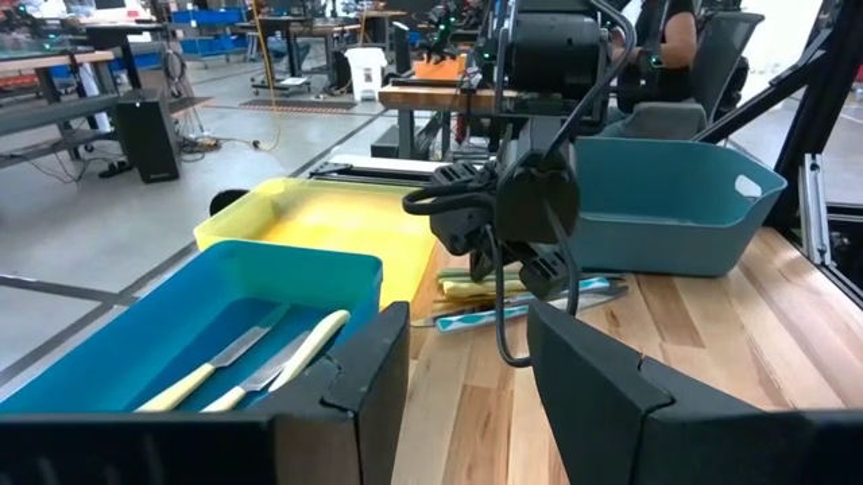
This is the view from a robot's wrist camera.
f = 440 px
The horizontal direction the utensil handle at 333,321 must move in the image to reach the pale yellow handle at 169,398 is left.
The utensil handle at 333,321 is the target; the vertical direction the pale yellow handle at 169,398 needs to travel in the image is up.
